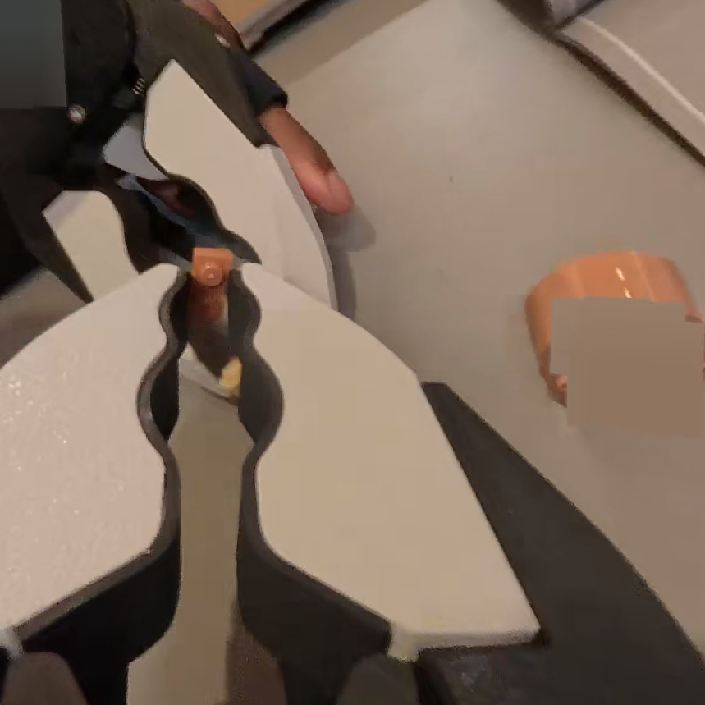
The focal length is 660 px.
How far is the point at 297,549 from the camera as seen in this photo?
0.239ft

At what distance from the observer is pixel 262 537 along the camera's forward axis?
7.3 cm

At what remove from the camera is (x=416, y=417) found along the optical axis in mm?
94

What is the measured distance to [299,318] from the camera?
0.109m

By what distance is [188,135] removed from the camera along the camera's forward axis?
0.637 ft

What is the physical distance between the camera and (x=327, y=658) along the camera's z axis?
7.3 centimetres

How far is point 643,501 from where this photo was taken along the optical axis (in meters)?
0.159

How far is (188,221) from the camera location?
237 mm
